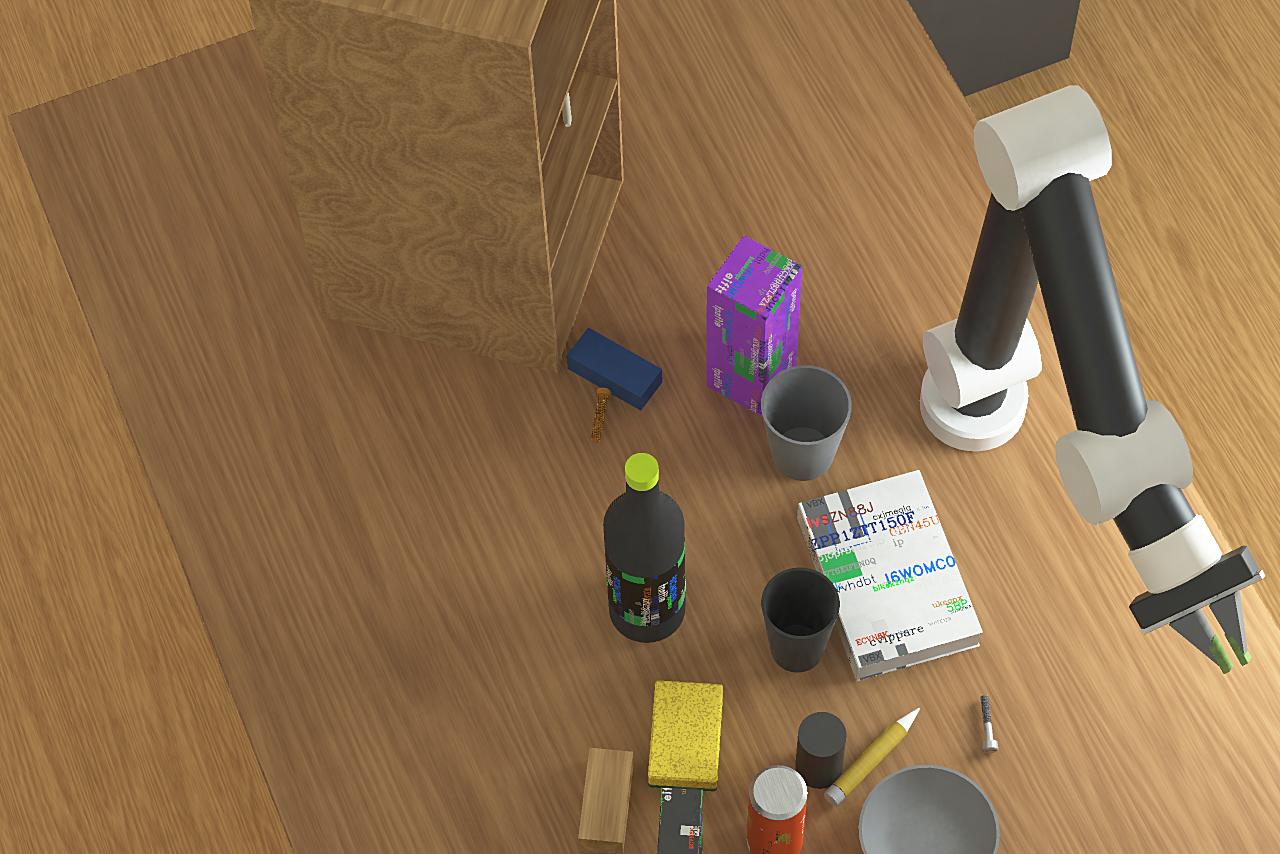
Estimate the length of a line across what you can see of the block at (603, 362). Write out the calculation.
True size ≈ 9.8 cm
Edges: (574, 346), (654, 391)
Size in the image = sqrt((654 - 574)^2 + (391 - 346)^2) = 92 px
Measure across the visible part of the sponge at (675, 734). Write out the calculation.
True size ≈ 6.5 cm
Edges: (651, 733), (719, 738)
Size in the image = sqrt((719 - 651)^2 + (738 - 733)^2) = 68 px
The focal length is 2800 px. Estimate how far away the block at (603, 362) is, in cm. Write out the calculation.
Distance from the camera = focal length * true size / size in the image = 2800 * 9.8 / 92 = 298.3 cm
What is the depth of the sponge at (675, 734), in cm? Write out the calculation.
Distance from the camera = focal length * true size / size in the image = 2800 * 6.5 / 68 = 267.6 cm
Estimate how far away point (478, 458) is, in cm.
285.6
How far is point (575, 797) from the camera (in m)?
2.680
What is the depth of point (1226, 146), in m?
3.836
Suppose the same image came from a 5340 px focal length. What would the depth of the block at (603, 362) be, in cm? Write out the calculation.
Distance from the camera = focal length * true size / size in the image = 5340 * 9.8 / 92 = 568.8 cm
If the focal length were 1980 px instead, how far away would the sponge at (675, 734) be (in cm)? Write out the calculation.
Distance from the camera = focal length * true size / size in the image = 1980 * 6.5 / 68 = 189.3 cm
